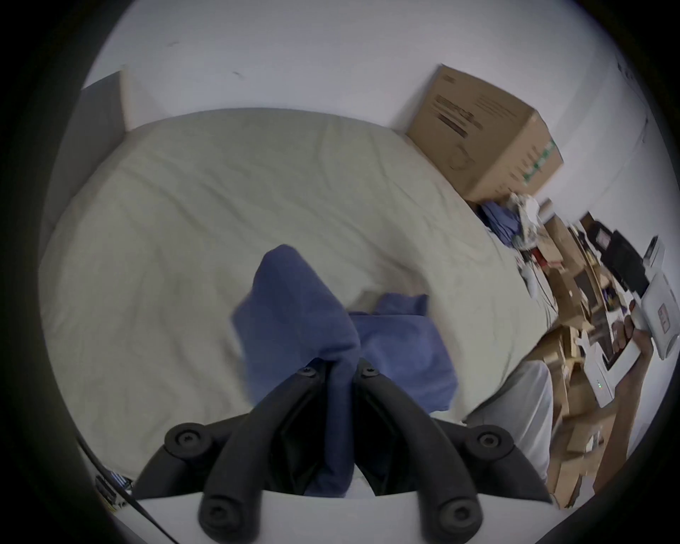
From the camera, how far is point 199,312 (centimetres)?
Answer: 22.9
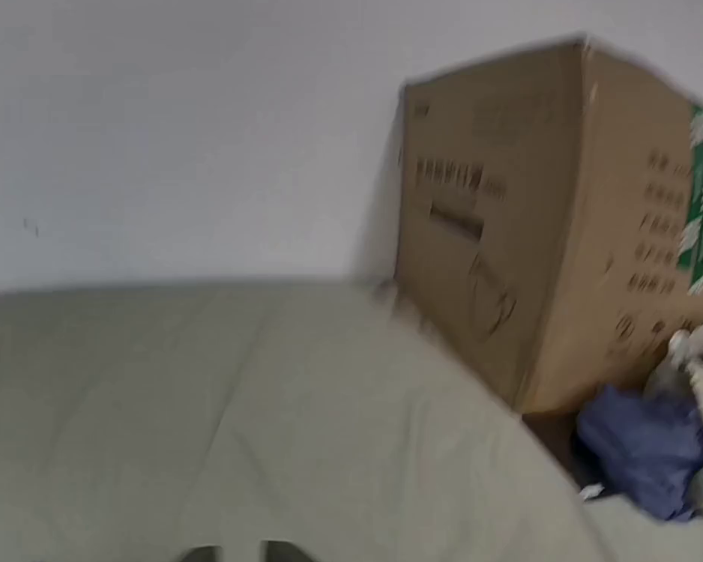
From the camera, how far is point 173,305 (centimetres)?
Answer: 80.8
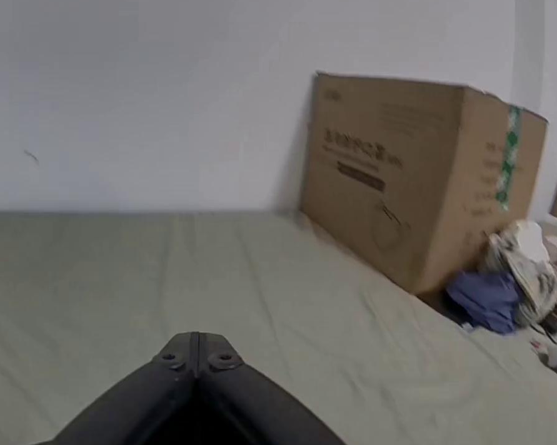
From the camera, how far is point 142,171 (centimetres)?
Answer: 103.1
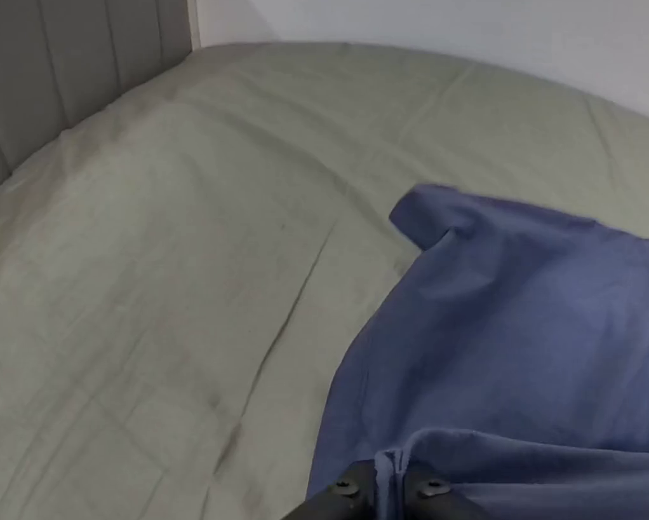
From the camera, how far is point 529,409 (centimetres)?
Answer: 16.1
